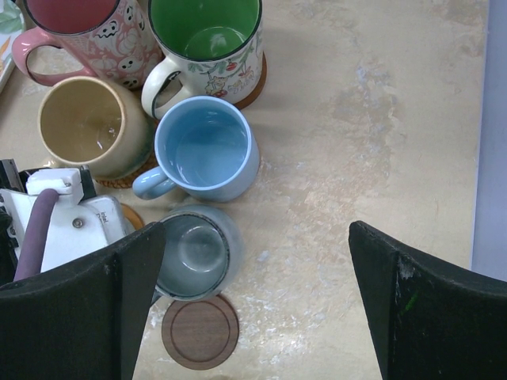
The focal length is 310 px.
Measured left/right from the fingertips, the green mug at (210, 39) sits 5.6 cm to the left.
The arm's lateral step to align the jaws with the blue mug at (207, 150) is 6.0 cm to the left.
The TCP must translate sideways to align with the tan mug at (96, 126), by 18.3 cm to the left.
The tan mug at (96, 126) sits 35.1 cm from the camera.
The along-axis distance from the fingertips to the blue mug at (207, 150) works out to 19.2 cm.
